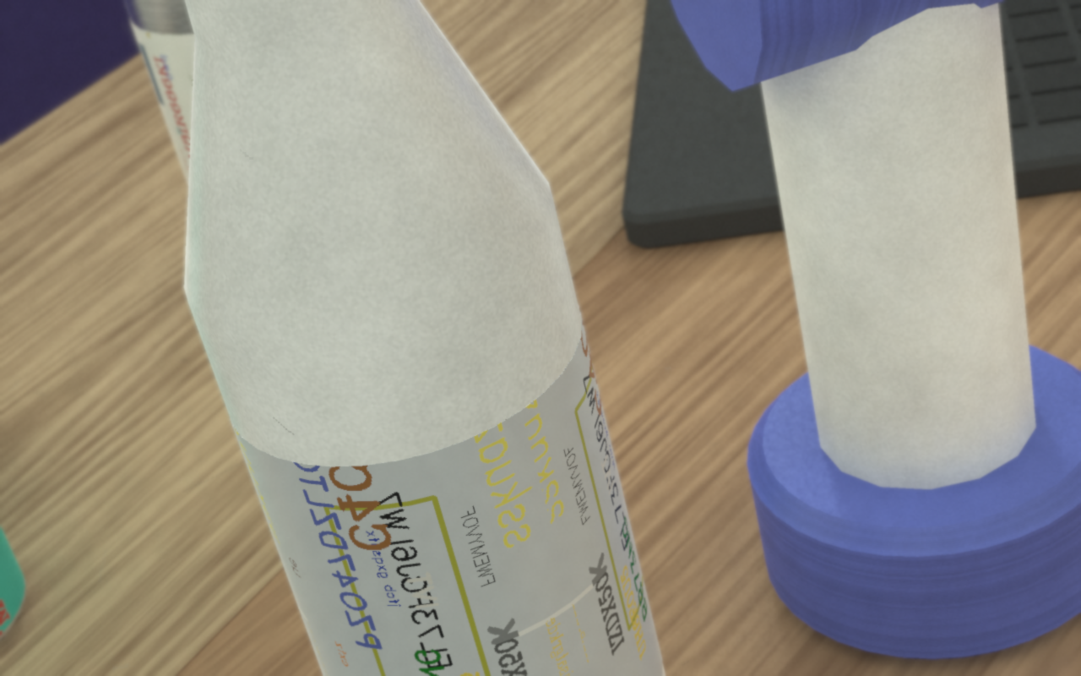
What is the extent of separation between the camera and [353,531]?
0.29 meters

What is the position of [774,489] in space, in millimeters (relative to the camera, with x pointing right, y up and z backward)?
(49, -32, -392)

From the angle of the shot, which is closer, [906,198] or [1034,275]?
[906,198]

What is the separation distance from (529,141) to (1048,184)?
7.09 inches

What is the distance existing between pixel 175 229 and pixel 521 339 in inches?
14.53

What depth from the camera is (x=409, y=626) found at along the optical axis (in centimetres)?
30.3

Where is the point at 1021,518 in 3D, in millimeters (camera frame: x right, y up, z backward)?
(94, -35, -369)

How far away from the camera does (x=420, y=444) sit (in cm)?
28.4

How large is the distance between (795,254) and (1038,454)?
0.215 feet

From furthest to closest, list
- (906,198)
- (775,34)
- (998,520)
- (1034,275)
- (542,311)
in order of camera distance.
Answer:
1. (1034,275)
2. (998,520)
3. (906,198)
4. (775,34)
5. (542,311)

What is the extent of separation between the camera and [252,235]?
27.4cm

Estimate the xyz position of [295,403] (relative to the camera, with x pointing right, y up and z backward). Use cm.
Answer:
(-3.7, -1.0, -28.2)

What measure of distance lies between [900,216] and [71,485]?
0.26 metres

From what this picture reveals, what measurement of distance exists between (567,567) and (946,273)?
0.10 meters

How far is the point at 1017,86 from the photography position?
56.5 centimetres

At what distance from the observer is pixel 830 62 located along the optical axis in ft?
1.09

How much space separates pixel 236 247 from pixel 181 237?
359 mm

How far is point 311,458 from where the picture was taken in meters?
0.29

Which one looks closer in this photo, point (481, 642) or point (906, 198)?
point (481, 642)

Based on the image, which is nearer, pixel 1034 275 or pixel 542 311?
pixel 542 311

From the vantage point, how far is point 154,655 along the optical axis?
44.3 centimetres

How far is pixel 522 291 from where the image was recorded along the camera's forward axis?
28.3 cm

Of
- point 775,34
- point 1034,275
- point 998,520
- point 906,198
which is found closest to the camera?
point 775,34
